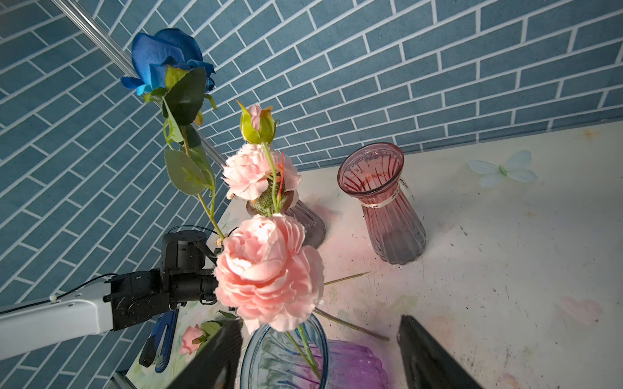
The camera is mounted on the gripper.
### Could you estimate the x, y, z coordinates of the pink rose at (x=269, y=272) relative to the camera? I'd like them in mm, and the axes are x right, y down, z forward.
-28, 39, 132

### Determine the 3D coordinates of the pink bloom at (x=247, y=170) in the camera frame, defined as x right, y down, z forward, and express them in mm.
-61, -27, 194

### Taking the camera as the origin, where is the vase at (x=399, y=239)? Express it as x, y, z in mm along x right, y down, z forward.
144, 60, 384

